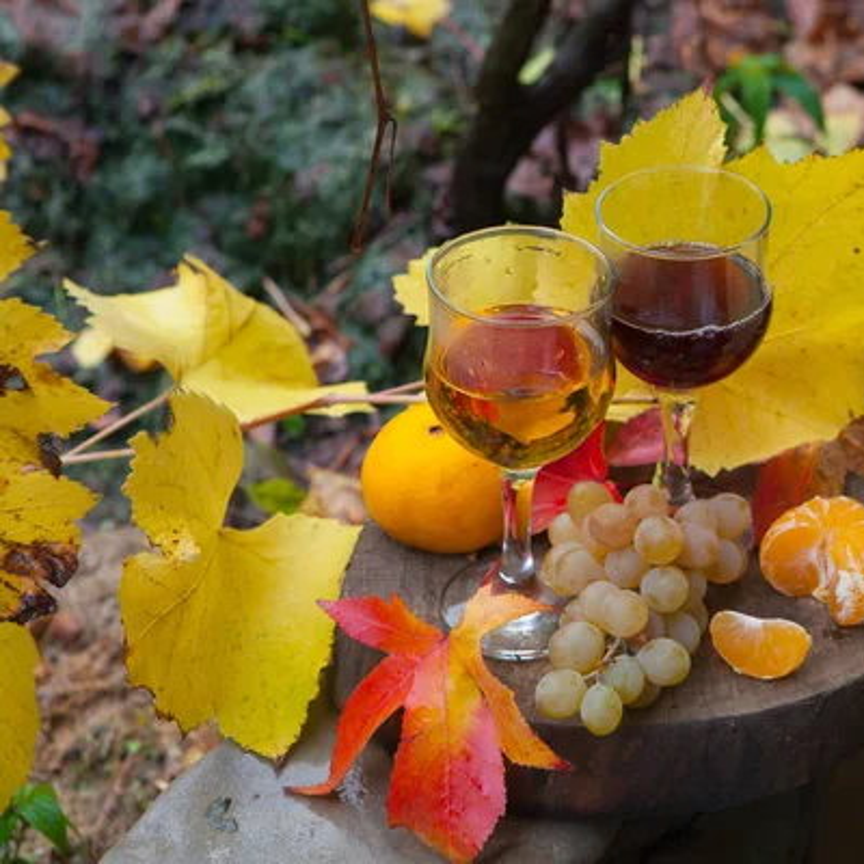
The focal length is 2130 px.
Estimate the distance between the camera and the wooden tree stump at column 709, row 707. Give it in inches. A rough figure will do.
33 inches
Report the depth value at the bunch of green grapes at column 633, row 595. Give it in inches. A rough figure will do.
32 inches
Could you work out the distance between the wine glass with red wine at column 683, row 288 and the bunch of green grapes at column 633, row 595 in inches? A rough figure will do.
5 inches
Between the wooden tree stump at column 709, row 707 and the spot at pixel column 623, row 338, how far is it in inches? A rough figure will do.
6 inches
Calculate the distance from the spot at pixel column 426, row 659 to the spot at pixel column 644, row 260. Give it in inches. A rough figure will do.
7 inches
